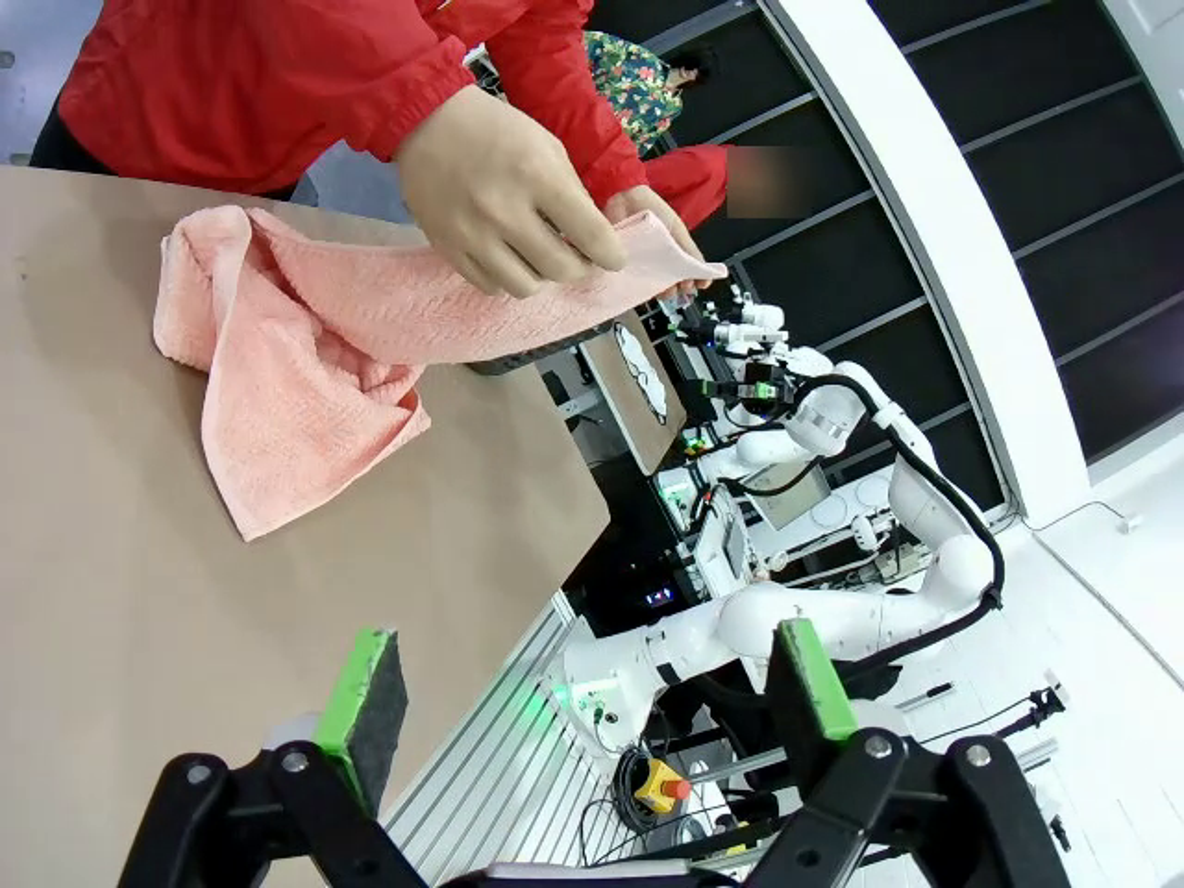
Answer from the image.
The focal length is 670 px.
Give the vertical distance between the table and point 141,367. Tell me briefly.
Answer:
Its height is 0.0 centimeters.
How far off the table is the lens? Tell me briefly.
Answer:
The camera is at 39.6 centimeters.
